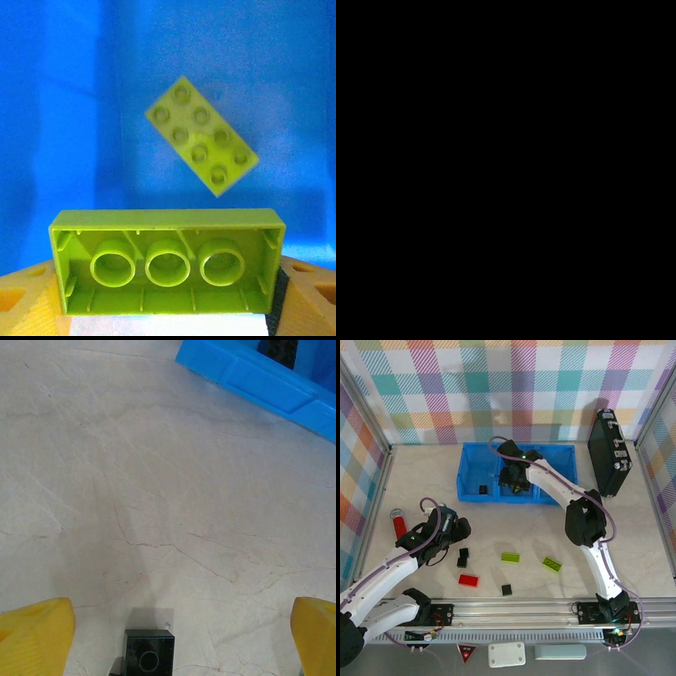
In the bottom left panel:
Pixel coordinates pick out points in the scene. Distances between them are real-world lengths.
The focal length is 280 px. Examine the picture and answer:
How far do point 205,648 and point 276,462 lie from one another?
0.576ft

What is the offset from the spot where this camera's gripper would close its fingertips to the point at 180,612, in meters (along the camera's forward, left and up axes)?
(0.117, -0.005, -0.044)

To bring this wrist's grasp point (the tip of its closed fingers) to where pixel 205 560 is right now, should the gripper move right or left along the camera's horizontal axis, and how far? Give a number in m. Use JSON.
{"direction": "right", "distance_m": 0.026}

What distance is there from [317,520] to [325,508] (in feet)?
0.053

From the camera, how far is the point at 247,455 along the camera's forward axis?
0.248 m

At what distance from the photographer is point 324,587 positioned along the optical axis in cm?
24.7

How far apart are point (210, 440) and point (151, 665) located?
0.590ft

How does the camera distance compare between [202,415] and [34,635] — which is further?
[202,415]

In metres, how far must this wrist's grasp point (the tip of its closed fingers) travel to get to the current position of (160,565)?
0.119

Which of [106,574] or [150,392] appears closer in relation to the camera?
[106,574]

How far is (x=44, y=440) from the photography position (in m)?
0.204

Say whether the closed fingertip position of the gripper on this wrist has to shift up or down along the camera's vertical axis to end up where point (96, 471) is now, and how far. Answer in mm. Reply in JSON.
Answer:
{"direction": "up", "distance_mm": 63}

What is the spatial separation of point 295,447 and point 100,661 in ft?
0.821

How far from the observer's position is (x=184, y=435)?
0.235 metres

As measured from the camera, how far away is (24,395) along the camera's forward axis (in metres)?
0.206

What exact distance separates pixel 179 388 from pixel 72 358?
0.294 ft

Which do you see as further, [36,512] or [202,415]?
[202,415]

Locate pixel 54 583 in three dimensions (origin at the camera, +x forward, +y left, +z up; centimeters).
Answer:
(19.0, 7.8, -5.2)

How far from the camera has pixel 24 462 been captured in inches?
7.80

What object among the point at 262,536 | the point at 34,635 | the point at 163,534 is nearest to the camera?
the point at 34,635

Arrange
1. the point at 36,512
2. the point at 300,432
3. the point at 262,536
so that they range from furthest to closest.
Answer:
the point at 300,432
the point at 262,536
the point at 36,512

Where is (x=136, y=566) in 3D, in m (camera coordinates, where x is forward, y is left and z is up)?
(0.206, 0.023, -0.044)

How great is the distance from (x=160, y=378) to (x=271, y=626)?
0.231 metres

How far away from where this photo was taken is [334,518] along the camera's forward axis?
0.262 metres

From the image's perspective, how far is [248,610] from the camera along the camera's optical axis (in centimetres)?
22.4

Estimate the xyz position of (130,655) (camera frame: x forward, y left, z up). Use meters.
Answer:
(0.177, 0.024, -0.095)

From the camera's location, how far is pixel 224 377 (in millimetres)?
216
